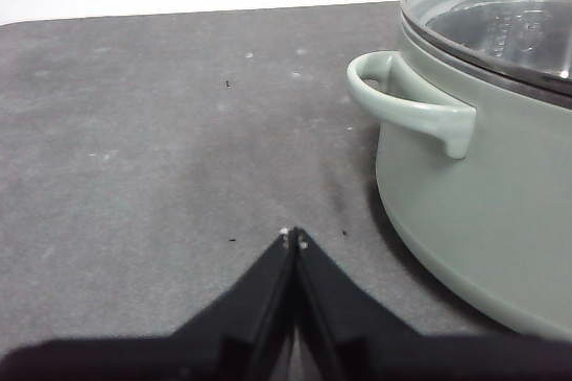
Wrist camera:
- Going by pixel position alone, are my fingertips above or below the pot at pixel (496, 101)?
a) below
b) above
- a)
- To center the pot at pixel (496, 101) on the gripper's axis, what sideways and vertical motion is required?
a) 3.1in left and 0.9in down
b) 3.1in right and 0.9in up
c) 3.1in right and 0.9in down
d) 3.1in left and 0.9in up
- b)
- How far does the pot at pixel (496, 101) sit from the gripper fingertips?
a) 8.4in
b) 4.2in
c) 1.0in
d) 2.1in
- b)
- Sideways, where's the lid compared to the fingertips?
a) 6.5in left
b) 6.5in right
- b)
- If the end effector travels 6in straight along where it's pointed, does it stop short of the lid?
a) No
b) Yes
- b)
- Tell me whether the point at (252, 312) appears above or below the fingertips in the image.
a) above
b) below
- b)
